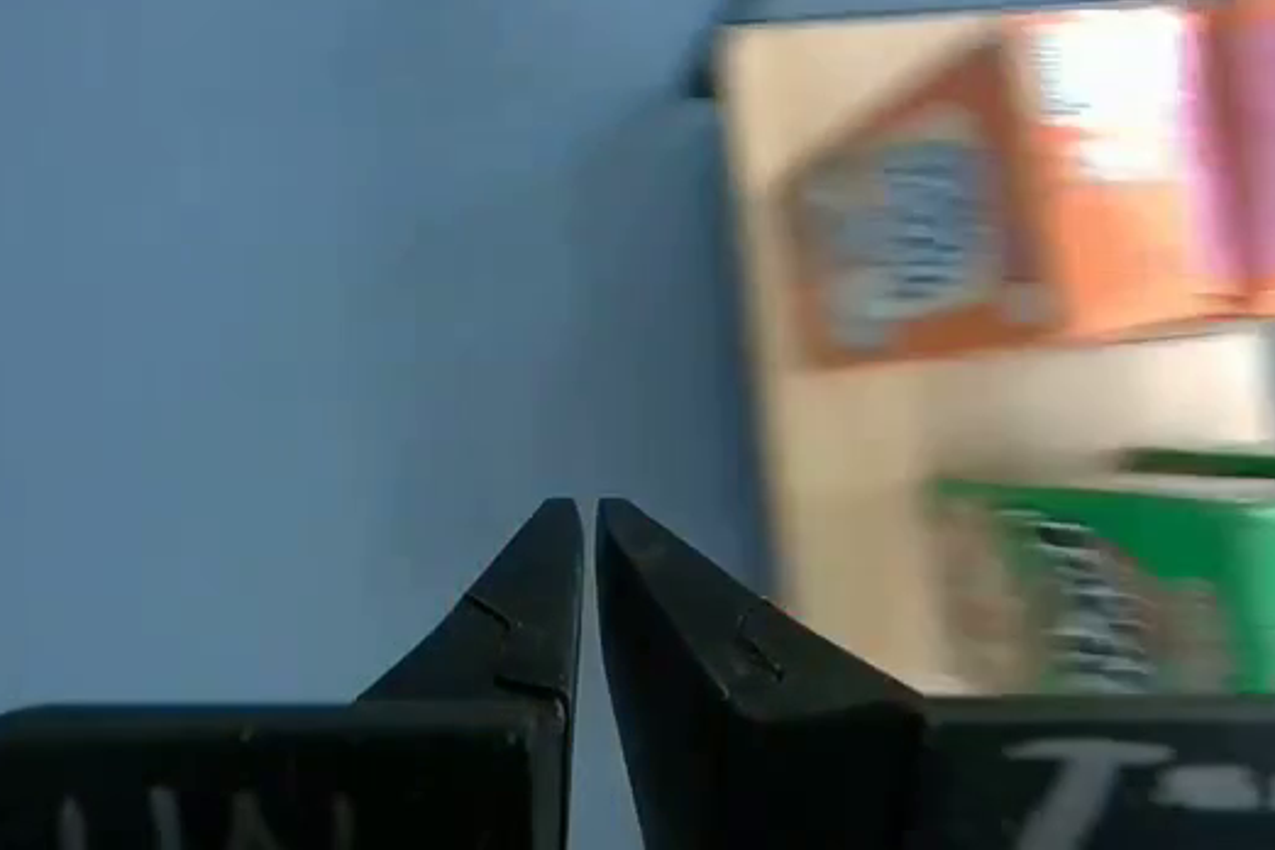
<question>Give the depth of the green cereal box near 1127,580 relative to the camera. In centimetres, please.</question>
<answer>19.9 centimetres or so.</answer>
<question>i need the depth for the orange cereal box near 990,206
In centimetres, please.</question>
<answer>That's 18.2 centimetres.</answer>
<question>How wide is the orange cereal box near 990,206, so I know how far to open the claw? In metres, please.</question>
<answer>roughly 0.071 metres</answer>
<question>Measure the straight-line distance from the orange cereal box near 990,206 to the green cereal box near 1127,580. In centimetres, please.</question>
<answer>Estimated: 10.2 centimetres.</answer>
